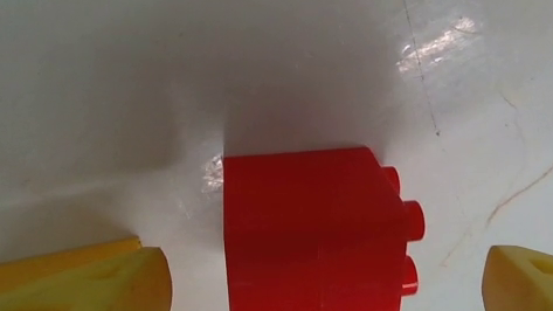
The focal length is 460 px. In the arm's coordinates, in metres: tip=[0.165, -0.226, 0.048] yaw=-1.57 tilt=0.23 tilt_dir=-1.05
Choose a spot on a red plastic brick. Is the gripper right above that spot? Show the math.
Red plastic brick: pixel (319, 223)
Spot straight below the gripper: (324, 266)
Offset right in the picture ≈ 0.000 m
Offset up in the picture ≈ 0.009 m
Picture right, in the arm's axes = (cos(yaw), sin(yaw)) = (cos(-1.57), sin(-1.57)) = (0.001, -1.000)
Picture up, in the arm's axes = (-sin(yaw), cos(yaw)) = (1.000, 0.001)
Move = offset right · picture right + offset up · picture up = 0.000 · (0.001, -1.000) + 0.009 · (1.000, 0.001) = (0.009, 0.000) m
New position = tip + move = (0.165, -0.226) + (0.009, 0.000) = (0.174, -0.226) m
Length of the move = √(0.009² + 0.000²) = 0.009 m
Lined up (within 0.02 m)? 0.009 < 0.02, so yes
